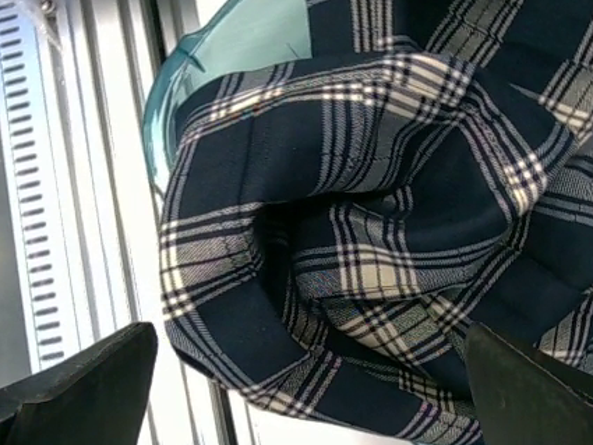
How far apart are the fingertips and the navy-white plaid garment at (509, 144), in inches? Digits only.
6
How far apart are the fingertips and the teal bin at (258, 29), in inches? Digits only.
11
